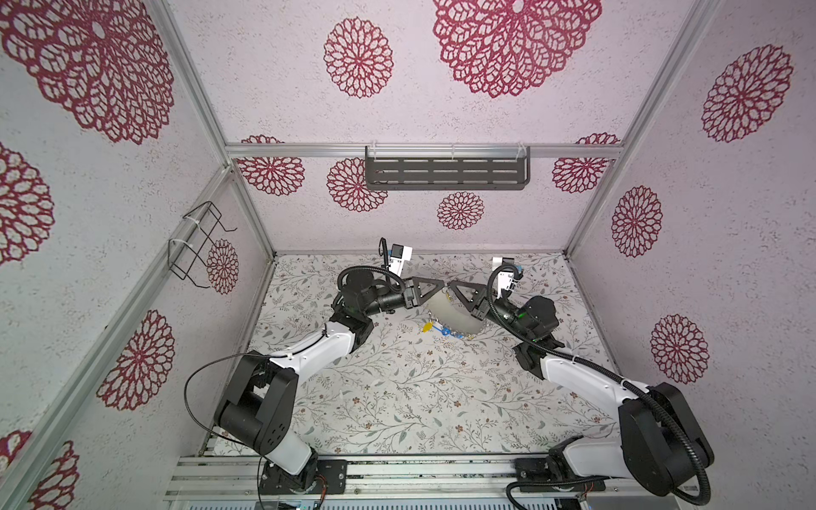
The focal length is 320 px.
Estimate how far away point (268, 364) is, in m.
0.489
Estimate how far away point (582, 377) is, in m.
0.540
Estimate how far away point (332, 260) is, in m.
1.216
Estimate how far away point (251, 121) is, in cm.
89.4
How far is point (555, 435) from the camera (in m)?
0.817
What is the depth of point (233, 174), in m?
0.972
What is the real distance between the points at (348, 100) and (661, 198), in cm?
88.2
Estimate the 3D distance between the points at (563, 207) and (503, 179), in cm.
32.2
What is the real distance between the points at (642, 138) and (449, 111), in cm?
55.7
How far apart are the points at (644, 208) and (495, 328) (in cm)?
54.7
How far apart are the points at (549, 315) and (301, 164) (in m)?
0.840
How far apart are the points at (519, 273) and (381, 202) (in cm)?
60.2
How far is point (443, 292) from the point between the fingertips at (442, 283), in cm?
2.1
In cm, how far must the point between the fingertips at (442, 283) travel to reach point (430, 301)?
5.3
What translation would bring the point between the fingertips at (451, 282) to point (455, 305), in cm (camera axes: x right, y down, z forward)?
0.6, 5.2, -1.9
